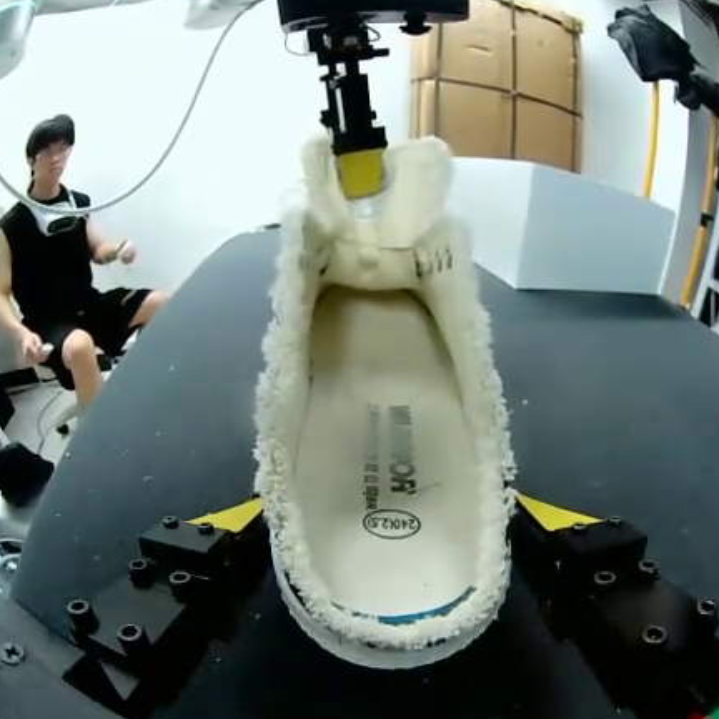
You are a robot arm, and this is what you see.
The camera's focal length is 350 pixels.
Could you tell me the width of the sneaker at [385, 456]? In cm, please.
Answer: That'd be about 7.5 cm.
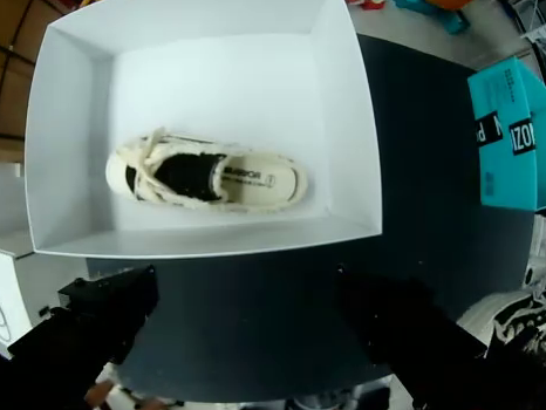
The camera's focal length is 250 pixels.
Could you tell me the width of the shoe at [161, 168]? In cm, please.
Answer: That'd be about 7.2 cm.
